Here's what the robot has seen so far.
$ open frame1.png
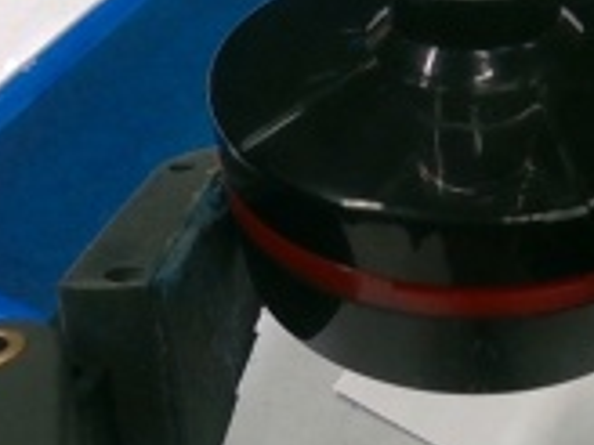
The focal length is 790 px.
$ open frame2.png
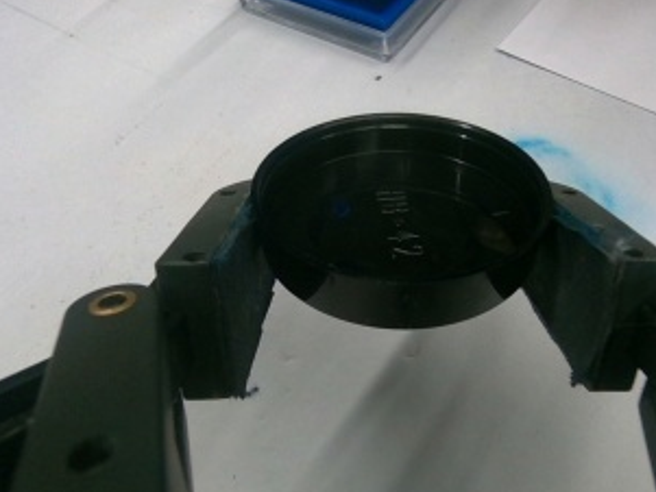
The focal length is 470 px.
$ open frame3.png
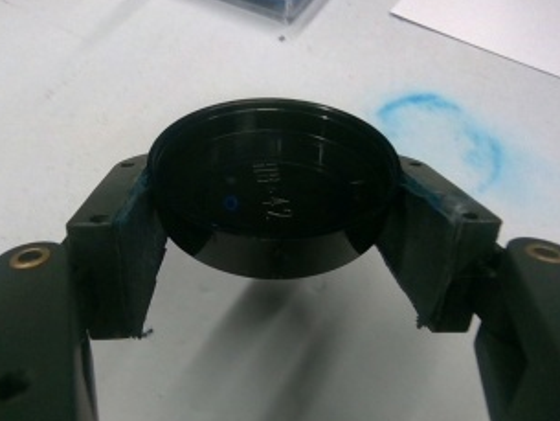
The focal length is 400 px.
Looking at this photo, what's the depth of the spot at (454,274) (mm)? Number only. 67
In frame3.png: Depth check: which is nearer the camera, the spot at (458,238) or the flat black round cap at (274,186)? spot at (458,238)
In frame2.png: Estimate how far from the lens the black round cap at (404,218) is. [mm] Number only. 96
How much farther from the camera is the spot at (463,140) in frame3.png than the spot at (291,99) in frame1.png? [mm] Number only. 67
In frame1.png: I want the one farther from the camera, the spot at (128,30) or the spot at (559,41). spot at (128,30)
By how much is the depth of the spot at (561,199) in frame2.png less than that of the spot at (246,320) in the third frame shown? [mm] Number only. 43
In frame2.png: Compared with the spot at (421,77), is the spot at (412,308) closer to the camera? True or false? true
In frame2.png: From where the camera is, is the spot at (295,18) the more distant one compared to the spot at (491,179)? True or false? true
